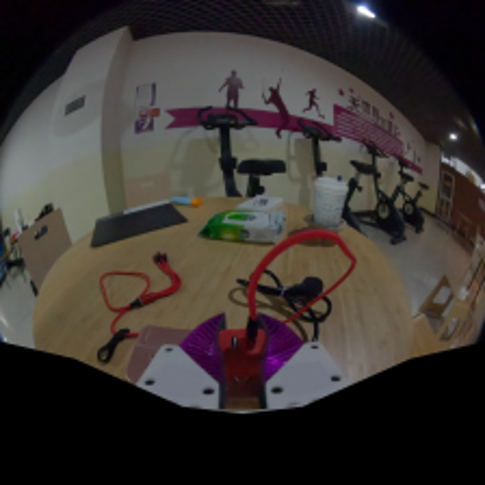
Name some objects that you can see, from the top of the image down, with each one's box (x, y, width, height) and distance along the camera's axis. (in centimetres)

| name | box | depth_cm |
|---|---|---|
| exercise bike | [197, 106, 89, 91] | 133.7 |
| exercise bike | [353, 139, 54, 106] | 232.5 |
| exercise bike | [342, 160, 35, 76] | 136.0 |
| white plastic cup | [314, 178, 35, 49] | 39.7 |
| black notebook | [91, 204, 95, 43] | 49.7 |
| green wet wipes pack | [199, 210, 87, 33] | 43.2 |
| red charging cable | [100, 253, 82, 83] | 36.2 |
| black power cable | [236, 271, 95, 71] | 26.0 |

